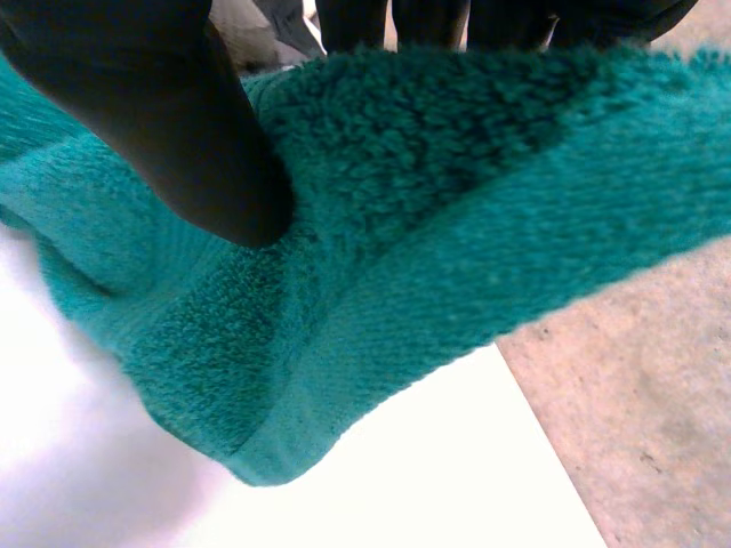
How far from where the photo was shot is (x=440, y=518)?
0.378 meters

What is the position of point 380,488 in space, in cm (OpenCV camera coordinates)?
(1.5, 16.9, 34.7)

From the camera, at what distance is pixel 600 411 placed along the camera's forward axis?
617 millimetres

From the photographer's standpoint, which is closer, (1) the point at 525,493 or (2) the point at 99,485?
(2) the point at 99,485

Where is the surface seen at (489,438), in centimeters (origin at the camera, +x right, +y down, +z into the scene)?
(14.8, 19.5, 51.8)

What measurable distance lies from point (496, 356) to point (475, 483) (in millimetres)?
259

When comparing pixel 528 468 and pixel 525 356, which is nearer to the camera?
pixel 528 468

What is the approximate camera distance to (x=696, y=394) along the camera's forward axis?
1.823 ft

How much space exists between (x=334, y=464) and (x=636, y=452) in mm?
478

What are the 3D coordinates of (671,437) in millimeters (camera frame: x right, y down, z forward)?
(395, 214, 569)

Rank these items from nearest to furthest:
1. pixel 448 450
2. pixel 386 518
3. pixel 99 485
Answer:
1. pixel 99 485
2. pixel 386 518
3. pixel 448 450

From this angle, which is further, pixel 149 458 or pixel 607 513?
pixel 607 513

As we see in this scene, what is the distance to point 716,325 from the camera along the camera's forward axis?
0.546m

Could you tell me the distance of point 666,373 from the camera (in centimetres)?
57.4

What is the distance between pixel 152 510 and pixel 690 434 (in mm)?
621

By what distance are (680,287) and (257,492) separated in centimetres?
56.8

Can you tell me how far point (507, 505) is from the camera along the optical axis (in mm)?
470

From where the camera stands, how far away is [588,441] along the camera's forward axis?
62.3 centimetres

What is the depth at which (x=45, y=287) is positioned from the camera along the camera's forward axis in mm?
243

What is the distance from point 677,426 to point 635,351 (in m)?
0.102

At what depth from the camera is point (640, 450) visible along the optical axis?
23.14 inches

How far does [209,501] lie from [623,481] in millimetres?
580

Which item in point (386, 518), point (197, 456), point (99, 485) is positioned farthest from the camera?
point (386, 518)
